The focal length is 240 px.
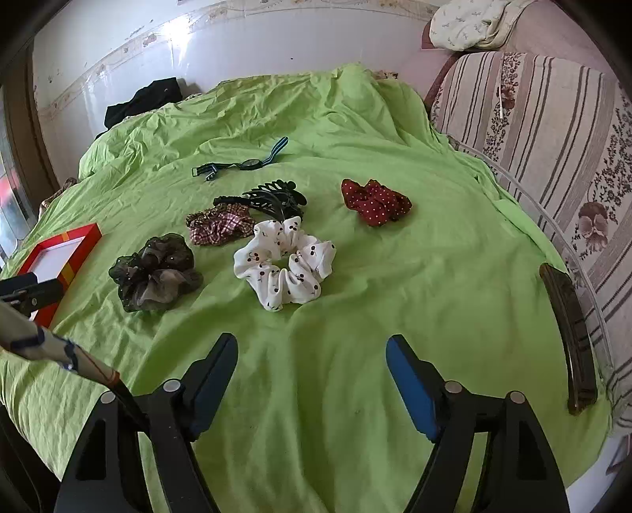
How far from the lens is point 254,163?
1.509 ft

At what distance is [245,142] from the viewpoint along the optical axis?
0.500m

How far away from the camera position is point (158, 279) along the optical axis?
202mm

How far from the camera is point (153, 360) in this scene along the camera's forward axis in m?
0.156

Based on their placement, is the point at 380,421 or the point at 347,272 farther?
the point at 347,272

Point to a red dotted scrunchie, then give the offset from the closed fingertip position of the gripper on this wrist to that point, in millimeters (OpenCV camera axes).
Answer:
(375,202), offset (70, -113, 127)

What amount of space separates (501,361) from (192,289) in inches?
11.22

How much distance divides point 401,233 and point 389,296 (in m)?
0.093

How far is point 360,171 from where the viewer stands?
1.243 feet

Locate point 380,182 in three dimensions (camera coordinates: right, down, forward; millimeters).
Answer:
(108, -140, 351)

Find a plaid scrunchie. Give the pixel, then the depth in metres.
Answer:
(219, 227), 0.272 metres

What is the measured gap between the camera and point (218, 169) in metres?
0.443

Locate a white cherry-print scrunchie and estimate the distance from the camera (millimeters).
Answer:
(285,263), 217 millimeters

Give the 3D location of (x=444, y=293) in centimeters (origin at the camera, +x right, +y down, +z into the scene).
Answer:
(12.0, 2.0, 19.5)

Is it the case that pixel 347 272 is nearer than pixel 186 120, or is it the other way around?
pixel 347 272

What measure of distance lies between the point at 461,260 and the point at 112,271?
368 mm

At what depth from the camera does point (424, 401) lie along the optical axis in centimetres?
6.8

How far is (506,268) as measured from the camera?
204 mm

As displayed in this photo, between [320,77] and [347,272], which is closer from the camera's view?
[347,272]

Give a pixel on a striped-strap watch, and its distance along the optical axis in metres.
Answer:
[251, 164], 0.454 metres

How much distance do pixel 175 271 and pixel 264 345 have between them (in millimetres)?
121

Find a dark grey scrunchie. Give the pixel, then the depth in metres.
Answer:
(154, 272), 0.205 metres

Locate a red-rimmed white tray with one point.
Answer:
(85, 241)
